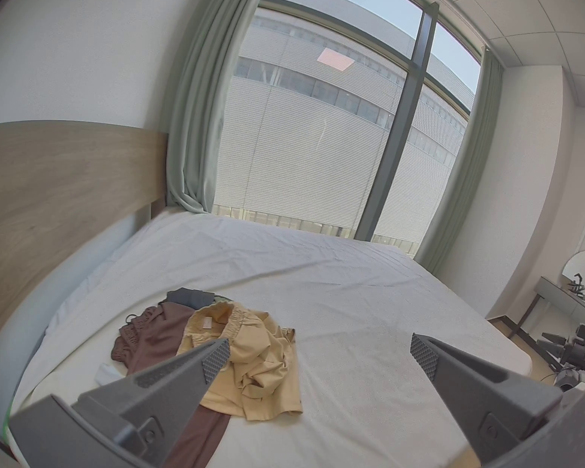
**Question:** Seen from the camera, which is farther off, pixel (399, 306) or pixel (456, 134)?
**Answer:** Pixel (456, 134).

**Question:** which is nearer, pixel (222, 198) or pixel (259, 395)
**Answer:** Pixel (259, 395).

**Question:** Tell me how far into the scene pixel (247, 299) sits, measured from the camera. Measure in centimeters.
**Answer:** Approx. 64.1 centimetres.

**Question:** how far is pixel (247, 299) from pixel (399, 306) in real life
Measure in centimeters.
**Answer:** Approx. 68.0 centimetres.

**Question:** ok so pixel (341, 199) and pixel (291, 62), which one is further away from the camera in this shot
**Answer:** Pixel (341, 199).

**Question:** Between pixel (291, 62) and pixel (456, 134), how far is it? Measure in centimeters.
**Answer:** Approx. 168.1 centimetres.

